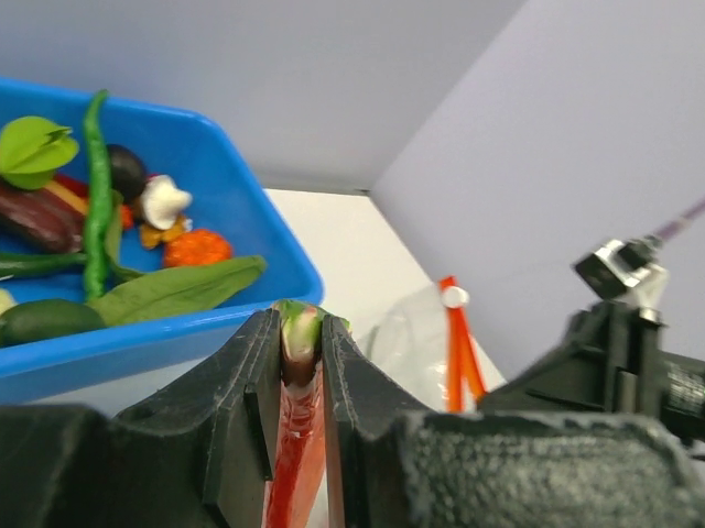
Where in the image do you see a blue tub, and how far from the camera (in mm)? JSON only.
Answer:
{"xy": [173, 336], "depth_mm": 357}

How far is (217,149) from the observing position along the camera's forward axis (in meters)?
0.587

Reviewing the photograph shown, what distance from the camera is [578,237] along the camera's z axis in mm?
812

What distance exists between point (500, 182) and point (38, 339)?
2.563 ft

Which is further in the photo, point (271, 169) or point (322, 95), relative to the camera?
point (271, 169)

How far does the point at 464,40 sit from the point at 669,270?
495 millimetres

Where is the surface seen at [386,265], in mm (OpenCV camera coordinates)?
(59, 3, 884)

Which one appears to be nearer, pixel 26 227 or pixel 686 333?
pixel 26 227

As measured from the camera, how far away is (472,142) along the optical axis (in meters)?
0.923

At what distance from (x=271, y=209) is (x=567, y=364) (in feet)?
1.130

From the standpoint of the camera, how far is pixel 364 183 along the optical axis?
1.042m

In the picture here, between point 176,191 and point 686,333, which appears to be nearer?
point 176,191

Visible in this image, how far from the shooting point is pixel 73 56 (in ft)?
1.675

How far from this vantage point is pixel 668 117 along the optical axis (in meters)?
0.738

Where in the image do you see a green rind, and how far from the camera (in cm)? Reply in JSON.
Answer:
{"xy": [304, 328], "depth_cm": 13.3}

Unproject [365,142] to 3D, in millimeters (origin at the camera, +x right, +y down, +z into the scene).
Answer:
(22, -234, 926)

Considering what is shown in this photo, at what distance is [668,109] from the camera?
0.738m

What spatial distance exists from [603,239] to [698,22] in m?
0.324

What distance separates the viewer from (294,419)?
14.1 centimetres
